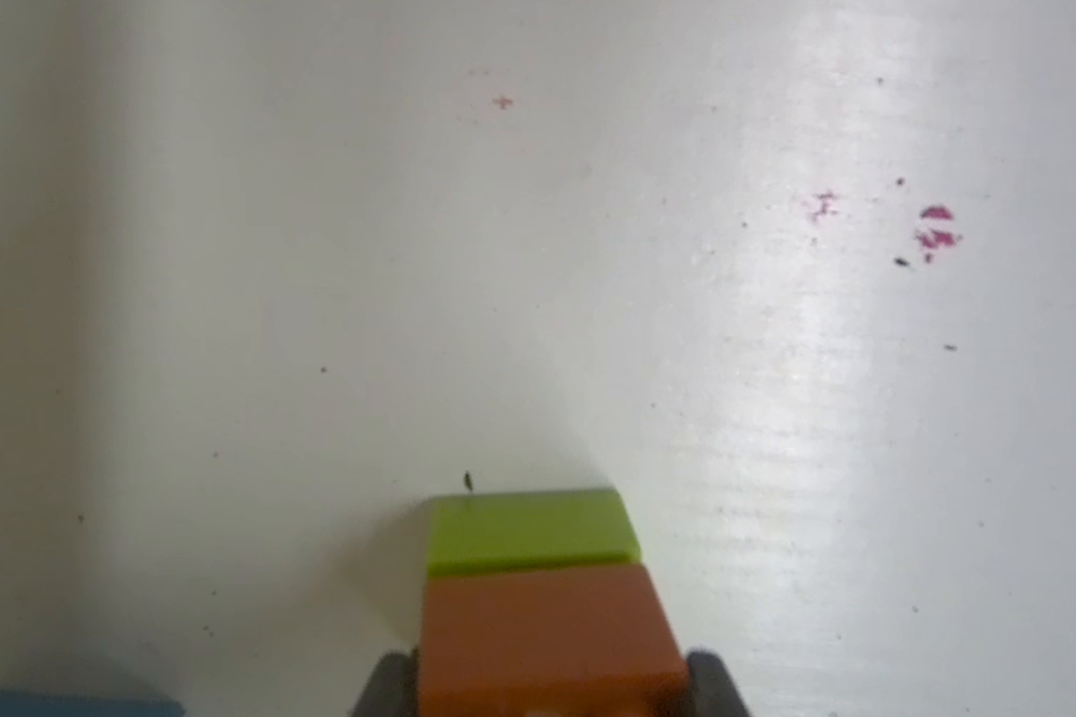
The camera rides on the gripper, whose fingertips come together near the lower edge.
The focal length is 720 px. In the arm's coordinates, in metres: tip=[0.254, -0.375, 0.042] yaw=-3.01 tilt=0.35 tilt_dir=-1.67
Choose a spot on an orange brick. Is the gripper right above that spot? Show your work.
Orange brick: pixel (550, 659)
Going straight down, the gripper lands at: (551, 690)
Error right in the picture ≈ -0.002 m
Error up in the picture ≈ 0.011 m
Picture right, in the arm's axes = (cos(yaw), sin(yaw)) = (cos(-3.01), sin(-3.01)) = (-0.991, -0.131)
Picture up, in the arm's axes = (-sin(yaw), cos(yaw)) = (0.131, -0.991)
Move = error right · picture right + error up · picture up = -0.002 · (-0.991, -0.131) + 0.011 · (0.131, -0.991) = (0.003, -0.011) m
Goal = tip + move = (0.254, -0.375) + (0.003, -0.011) = (0.257, -0.386) m
Distance to move = √(0.003² + (-0.011)²) = 0.011 m
Lined up (within 0.02 m)? 0.011 < 0.02, so yes
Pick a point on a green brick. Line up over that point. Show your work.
Green brick: pixel (507, 530)
Going straight down, the gripper lands at: (551, 690)
Error right in the picture ≈ -0.005 m
Error up in the picture ≈ 0.014 m
Picture right, in the arm's axes = (cos(yaw), sin(yaw)) = (cos(-3.01), sin(-3.01)) = (-0.991, -0.131)
Picture up, in the arm's axes = (-sin(yaw), cos(yaw)) = (0.131, -0.991)
Move = error right · picture right + error up · picture up = -0.005 · (-0.991, -0.131) + 0.014 · (0.131, -0.991) = (0.007, -0.013) m
Goal = tip + move = (0.254, -0.375) + (0.007, -0.013) = (0.261, -0.388) m
Distance to move = √(0.007² + (-0.013)²) = 0.015 m
Lined up already (within 0.02 m)? 0.015 < 0.02, so yes
